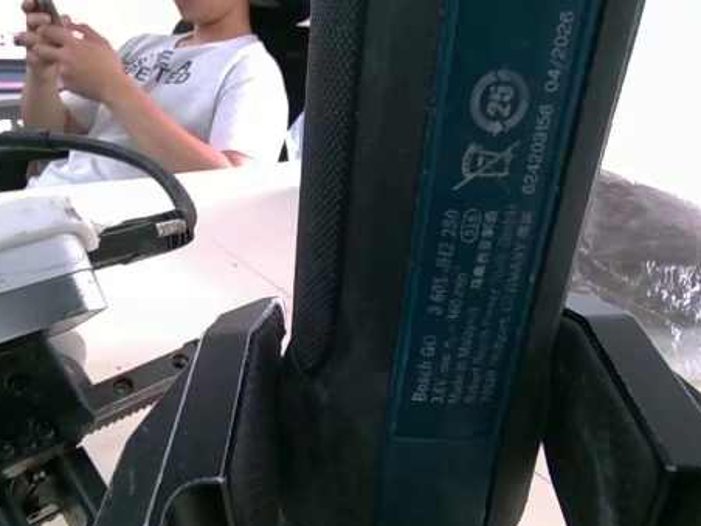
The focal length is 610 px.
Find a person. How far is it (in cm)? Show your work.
Pixel: (151, 67)
Endpoints: (26, 64), (257, 40)
Apparent span = √((257 - 26)² + (64 - 40)²) = 232 px
Physical span ≈ 35.2 cm
Distance from the camera = focal length · physical span / apparent span = 610 · 35.2 / 232 = 92.6 cm
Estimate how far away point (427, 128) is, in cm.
6.0
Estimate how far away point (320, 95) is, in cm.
6.4
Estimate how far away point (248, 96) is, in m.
0.932
